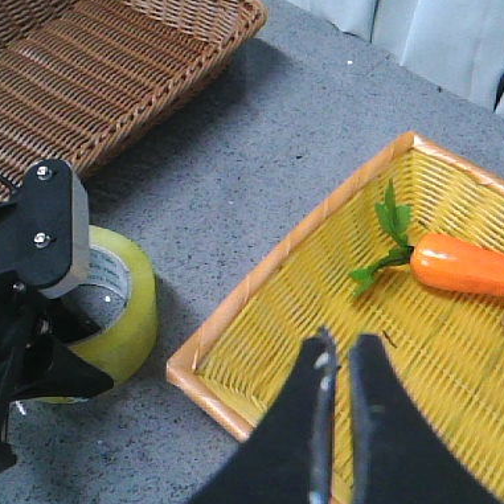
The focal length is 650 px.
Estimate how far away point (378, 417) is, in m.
0.08
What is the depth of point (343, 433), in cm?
9.7
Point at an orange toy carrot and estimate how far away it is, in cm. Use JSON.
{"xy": [445, 262], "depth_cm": 48.2}
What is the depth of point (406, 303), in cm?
49.9
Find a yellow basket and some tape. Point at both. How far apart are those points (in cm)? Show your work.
Yellow basket: pixel (468, 381), depth ≈ 46.3 cm
Tape: pixel (122, 279), depth ≈ 43.8 cm
Difference in the image plane ≈ 25.0 cm
Depth difference = 46.3 − 43.8 = 2.5 cm
Distance = √(difference in the image plane² + depth difference²) = √(25.0² + 2.5²) = 25.1 cm
